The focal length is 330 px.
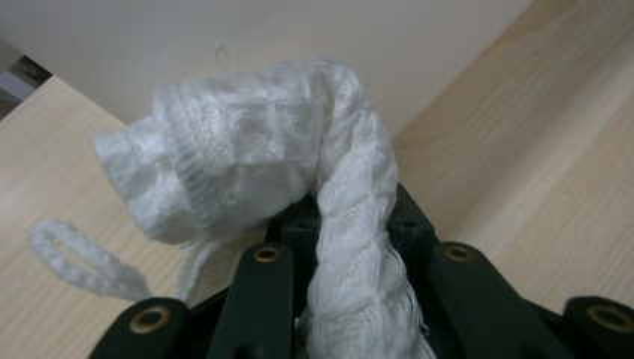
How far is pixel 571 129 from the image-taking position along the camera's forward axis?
14.6 centimetres

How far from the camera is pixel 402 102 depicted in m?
0.17

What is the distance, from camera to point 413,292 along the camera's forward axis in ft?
0.23

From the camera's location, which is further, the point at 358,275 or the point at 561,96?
the point at 561,96

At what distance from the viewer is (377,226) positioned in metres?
0.07

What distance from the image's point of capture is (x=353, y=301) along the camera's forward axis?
64 millimetres

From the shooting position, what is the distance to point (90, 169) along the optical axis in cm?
24.2

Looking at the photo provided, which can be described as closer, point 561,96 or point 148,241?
point 561,96

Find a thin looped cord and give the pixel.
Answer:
(77, 259)

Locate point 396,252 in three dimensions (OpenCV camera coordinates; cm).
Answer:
(2.0, 1.8, 8.0)

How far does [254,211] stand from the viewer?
81 mm

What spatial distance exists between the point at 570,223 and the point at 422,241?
92 mm

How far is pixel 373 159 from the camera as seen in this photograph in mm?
79

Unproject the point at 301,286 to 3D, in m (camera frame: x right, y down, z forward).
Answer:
(-0.004, 0.025, 0.077)

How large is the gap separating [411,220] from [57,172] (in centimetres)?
28.7

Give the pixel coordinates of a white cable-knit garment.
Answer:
(256, 166)

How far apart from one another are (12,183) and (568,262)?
14.90 inches

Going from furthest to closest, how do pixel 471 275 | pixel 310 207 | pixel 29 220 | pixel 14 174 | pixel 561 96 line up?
pixel 14 174 > pixel 29 220 > pixel 561 96 > pixel 310 207 > pixel 471 275
